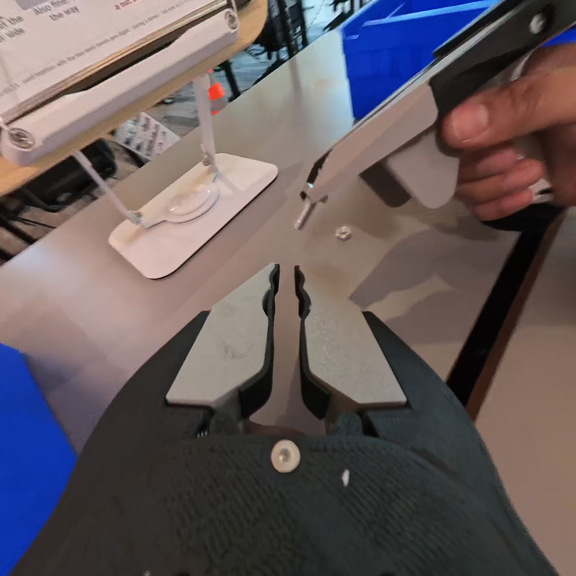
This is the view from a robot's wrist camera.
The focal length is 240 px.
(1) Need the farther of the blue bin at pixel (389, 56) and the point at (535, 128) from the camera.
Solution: blue bin at pixel (389, 56)
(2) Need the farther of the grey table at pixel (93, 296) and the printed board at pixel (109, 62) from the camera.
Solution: grey table
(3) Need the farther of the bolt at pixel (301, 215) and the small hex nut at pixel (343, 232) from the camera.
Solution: small hex nut
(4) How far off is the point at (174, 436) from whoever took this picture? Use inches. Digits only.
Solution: 2.2
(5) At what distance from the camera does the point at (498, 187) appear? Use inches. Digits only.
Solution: 5.6
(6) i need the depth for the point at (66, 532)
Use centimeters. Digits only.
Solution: 4.3
